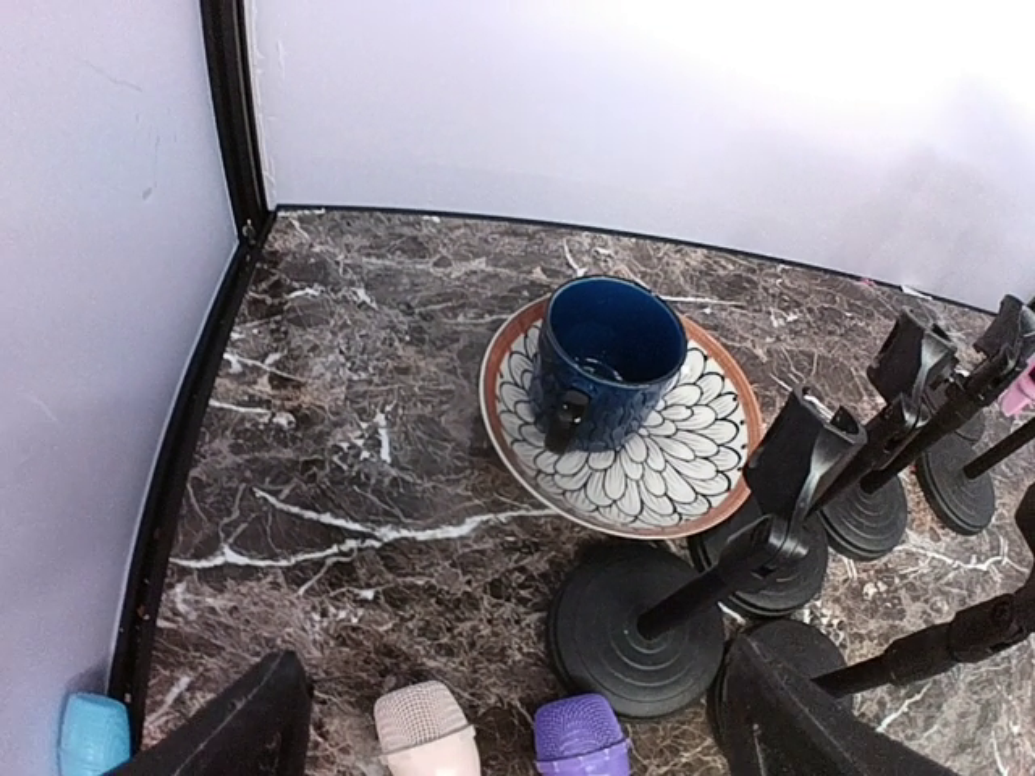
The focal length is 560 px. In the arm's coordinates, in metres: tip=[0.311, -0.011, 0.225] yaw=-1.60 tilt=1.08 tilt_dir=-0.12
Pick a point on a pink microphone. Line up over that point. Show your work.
Pink microphone: at (426, 734)
Where the gripper would land: (452, 727)
Error right in the picture ≈ -0.012 m
Error up in the picture ≈ -0.004 m
Picture right, in the arm's axes = (cos(yaw), sin(yaw)) = (cos(-1.60), sin(-1.60)) = (-0.029, -1.000)
Picture up, in the arm's axes = (-sin(yaw), cos(yaw)) = (1.000, -0.029)
Move = error right × picture right + error up × picture up = -0.012 × (-0.029, -1.000) + (-0.004) × (1.000, -0.029) = (-0.004, 0.012) m
New position = tip + move = (0.311, -0.011) + (-0.004, 0.012) = (0.307, 0.001) m
Distance to move = √((-0.004)² + 0.012²) = 0.013 m
Lined up already (within 0.02 m)? 0.013 < 0.02, so yes
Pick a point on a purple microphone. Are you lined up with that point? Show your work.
Purple microphone: at (579, 739)
Where the gripper would land: (452, 727)
Error right in the picture ≈ 0.062 m
Error up in the picture ≈ -0.006 m
Picture right, in the arm's axes = (cos(yaw), sin(yaw)) = (cos(-1.60), sin(-1.60)) = (-0.029, -1.000)
Picture up, in the arm's axes = (-sin(yaw), cos(yaw)) = (1.000, -0.029)
Move = error right × picture right + error up × picture up = 0.062 × (-0.029, -1.000) + (-0.006) × (1.000, -0.029) = (-0.008, -0.062) m
New position = tip + move = (0.311, -0.011) + (-0.008, -0.062) = (0.303, -0.073) m
Distance to move = √((-0.008)² + (-0.062)²) = 0.063 m
Lined up (within 0.02 m)? 0.063 ≥ 0.02, so no
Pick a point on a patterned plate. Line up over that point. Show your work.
Patterned plate: at (673, 484)
Where the gripper would land: (452, 727)
Error right in the picture ≈ 0.147 m
Error up in the picture ≈ 0.157 m
Picture right, in the arm's axes = (cos(yaw), sin(yaw)) = (cos(-1.60), sin(-1.60)) = (-0.029, -1.000)
Picture up, in the arm's axes = (-sin(yaw), cos(yaw)) = (1.000, -0.029)
Move = error right × picture right + error up × picture up = 0.147 × (-0.029, -1.000) + 0.157 × (1.000, -0.029) = (0.153, -0.152) m
New position = tip + move = (0.311, -0.011) + (0.153, -0.152) = (0.464, -0.163) m
Distance to move = √(0.153² + (-0.152)²) = 0.216 m
Lined up already (within 0.02 m)? 0.216 ≥ 0.02, so no
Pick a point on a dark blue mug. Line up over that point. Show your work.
Dark blue mug: at (612, 340)
Where the gripper would land: (452, 727)
Error right in the picture ≈ 0.099 m
Error up in the picture ≈ 0.243 m
Picture right, in the arm's axes = (cos(yaw), sin(yaw)) = (cos(-1.60), sin(-1.60)) = (-0.029, -1.000)
Picture up, in the arm's axes = (-sin(yaw), cos(yaw)) = (1.000, -0.029)
Move = error right × picture right + error up × picture up = 0.099 × (-0.029, -1.000) + 0.243 × (1.000, -0.029) = (0.240, -0.106) m
New position = tip + move = (0.311, -0.011) + (0.240, -0.106) = (0.551, -0.117) m
Distance to move = √(0.240² + (-0.106)²) = 0.262 m
Lined up already (within 0.02 m)? 0.262 ≥ 0.02, so no
